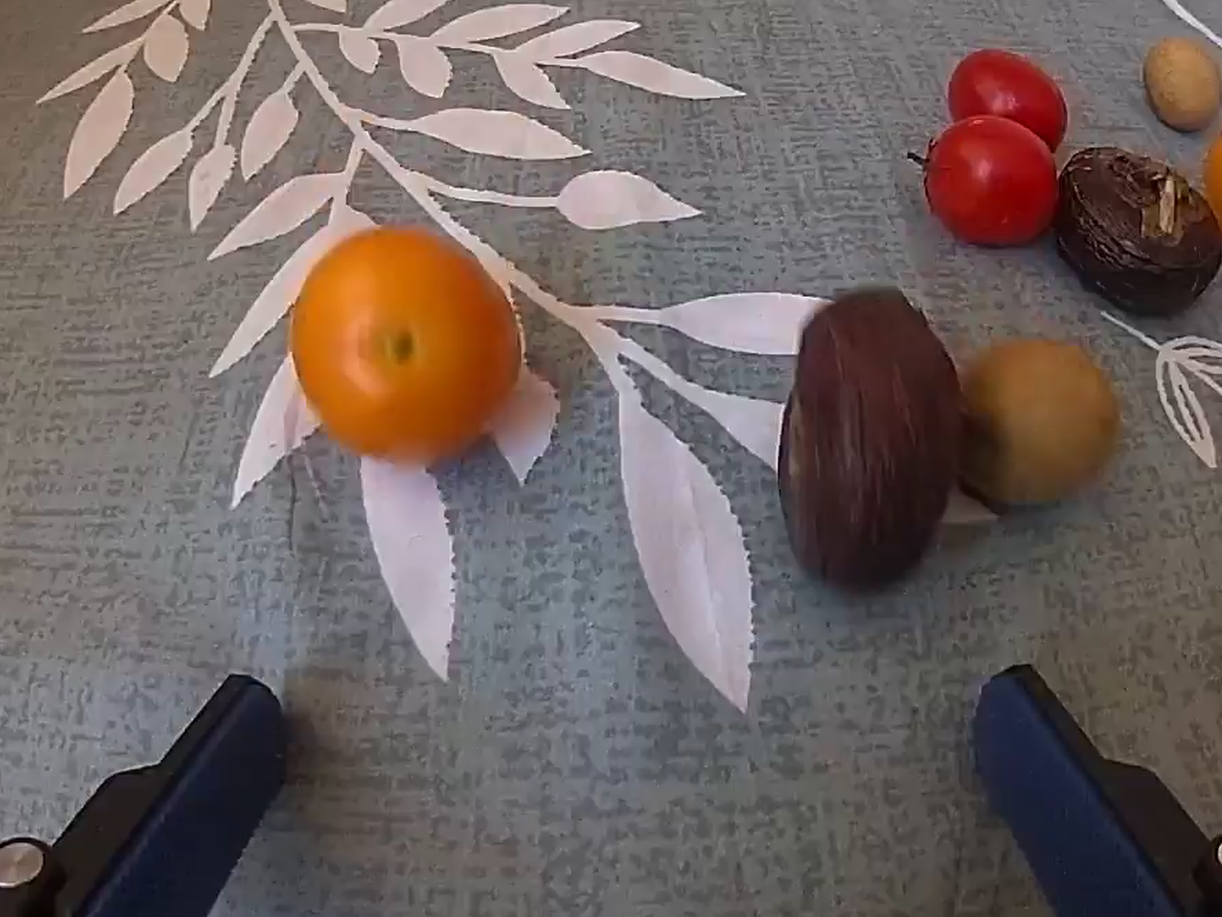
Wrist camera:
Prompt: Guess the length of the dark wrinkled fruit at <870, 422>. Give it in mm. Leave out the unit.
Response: 41

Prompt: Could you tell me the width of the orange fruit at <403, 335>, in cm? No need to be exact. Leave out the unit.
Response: 3

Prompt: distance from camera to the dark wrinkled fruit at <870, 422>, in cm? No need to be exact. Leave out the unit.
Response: 10

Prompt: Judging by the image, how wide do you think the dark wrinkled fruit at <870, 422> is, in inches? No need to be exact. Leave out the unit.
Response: 1

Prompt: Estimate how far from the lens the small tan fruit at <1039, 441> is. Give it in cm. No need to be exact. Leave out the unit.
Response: 11

